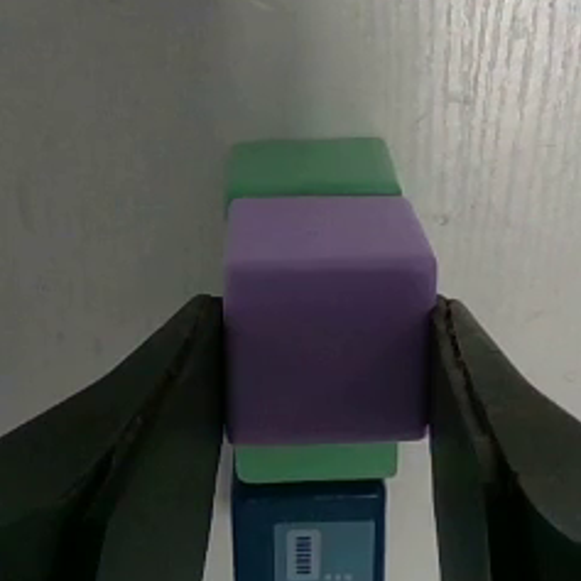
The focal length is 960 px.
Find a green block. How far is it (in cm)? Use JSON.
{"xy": [280, 467], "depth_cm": 17.8}
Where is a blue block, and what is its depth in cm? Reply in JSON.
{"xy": [307, 540], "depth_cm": 18.4}
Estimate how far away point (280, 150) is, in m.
0.179
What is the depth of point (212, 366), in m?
0.126
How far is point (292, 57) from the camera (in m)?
0.182
